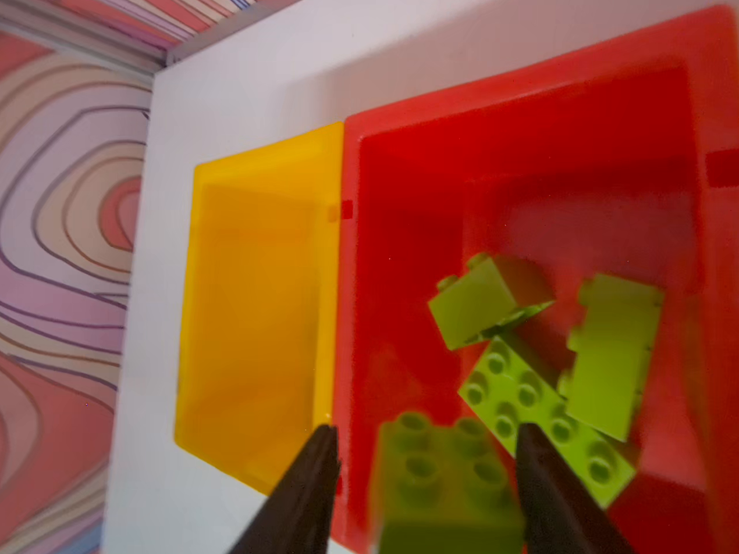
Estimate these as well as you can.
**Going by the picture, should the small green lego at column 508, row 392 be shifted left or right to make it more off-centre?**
right

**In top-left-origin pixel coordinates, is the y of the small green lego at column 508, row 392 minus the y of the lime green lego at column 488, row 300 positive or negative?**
positive

